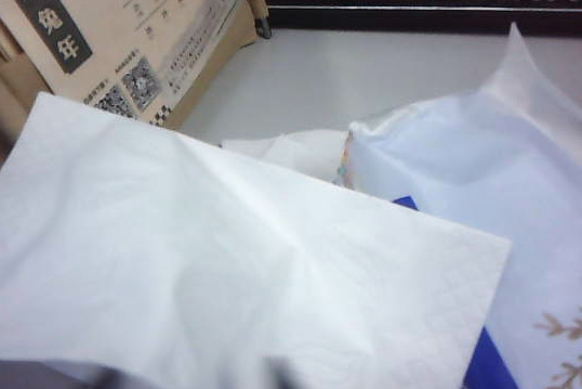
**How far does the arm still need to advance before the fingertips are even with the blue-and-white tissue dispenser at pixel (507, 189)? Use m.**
Approx. 0.067m.

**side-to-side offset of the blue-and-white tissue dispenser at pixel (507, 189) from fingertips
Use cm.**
It comes to 9.0cm right.

